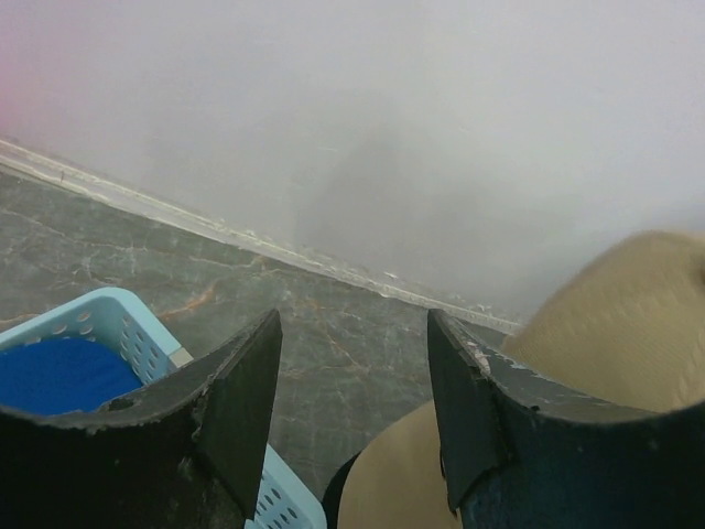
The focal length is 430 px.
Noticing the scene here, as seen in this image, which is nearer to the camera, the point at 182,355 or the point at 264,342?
the point at 264,342

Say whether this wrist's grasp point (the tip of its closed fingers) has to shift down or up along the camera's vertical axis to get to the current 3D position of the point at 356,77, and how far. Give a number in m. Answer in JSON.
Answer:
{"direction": "up", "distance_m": 0.156}

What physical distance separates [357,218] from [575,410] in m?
0.355

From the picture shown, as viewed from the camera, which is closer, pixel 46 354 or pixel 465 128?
pixel 46 354

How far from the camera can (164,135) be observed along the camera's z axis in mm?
372

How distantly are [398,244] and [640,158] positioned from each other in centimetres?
21.6

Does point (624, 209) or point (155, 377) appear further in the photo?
point (624, 209)

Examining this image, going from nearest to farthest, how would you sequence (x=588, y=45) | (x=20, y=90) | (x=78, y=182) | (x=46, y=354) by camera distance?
(x=46, y=354), (x=588, y=45), (x=20, y=90), (x=78, y=182)

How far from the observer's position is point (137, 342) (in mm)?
284

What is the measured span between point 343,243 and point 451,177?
12.8cm

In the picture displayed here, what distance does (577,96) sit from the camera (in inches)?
12.06

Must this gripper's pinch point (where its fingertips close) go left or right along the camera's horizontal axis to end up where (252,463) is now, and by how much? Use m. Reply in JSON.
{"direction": "left", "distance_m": 0.024}

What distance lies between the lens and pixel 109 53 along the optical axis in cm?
32.6

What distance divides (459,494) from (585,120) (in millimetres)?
308

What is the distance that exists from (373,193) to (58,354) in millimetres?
263

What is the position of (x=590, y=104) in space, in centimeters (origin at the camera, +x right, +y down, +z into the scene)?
(16.9, -11.6, 31.0)

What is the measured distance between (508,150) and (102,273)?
357mm

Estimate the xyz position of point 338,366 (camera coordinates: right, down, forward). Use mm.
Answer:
(-19, 96, 403)

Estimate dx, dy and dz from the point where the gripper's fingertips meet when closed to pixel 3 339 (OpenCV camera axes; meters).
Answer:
(-0.198, 0.024, 0.090)

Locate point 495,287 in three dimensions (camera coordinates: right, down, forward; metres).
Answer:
(0.148, 0.025, 0.467)

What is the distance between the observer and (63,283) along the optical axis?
1.153 ft

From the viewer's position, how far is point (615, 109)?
1.021 feet

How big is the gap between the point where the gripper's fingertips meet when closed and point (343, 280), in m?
0.318

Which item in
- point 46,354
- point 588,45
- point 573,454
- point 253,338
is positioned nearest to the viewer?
point 573,454

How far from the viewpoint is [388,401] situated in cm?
40.0

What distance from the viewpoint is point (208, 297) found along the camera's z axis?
39.5 centimetres

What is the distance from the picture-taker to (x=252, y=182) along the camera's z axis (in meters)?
0.395
